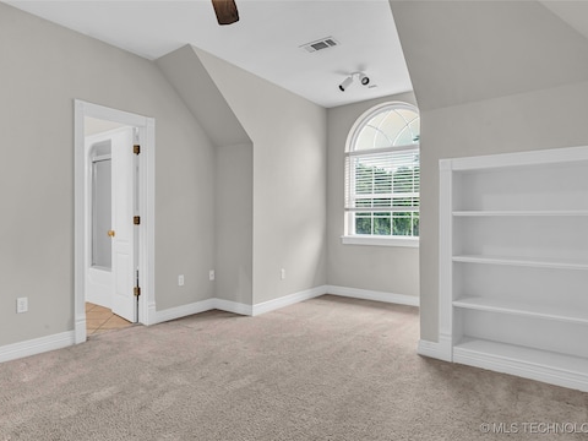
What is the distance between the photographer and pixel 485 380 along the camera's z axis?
2.73 metres

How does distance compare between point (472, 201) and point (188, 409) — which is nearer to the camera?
point (188, 409)

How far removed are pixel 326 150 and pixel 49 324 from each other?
4.05 meters

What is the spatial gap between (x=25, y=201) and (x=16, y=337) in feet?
3.48

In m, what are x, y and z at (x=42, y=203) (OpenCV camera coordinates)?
(-2.06, -0.13, 3.10)

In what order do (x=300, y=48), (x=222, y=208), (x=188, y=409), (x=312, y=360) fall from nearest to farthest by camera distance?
1. (x=188, y=409)
2. (x=312, y=360)
3. (x=300, y=48)
4. (x=222, y=208)

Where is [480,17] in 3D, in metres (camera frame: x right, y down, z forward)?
(1.16, -1.27, 2.50)

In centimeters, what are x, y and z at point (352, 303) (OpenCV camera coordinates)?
(74, 107, 508)

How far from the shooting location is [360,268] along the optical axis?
541cm

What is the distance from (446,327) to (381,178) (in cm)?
270

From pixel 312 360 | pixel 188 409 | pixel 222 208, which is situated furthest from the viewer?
pixel 222 208

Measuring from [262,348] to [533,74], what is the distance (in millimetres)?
2849

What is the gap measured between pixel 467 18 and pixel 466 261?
5.55ft

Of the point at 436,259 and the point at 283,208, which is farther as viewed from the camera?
the point at 283,208

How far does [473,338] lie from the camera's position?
3230mm

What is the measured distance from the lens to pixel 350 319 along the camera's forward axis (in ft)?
14.1

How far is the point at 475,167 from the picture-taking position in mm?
2973

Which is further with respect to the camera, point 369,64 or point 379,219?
point 379,219

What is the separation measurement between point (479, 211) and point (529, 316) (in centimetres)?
83

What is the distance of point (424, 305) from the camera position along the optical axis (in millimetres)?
3217

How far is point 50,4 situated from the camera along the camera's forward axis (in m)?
2.87

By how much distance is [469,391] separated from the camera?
8.40 ft

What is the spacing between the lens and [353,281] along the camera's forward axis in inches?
216
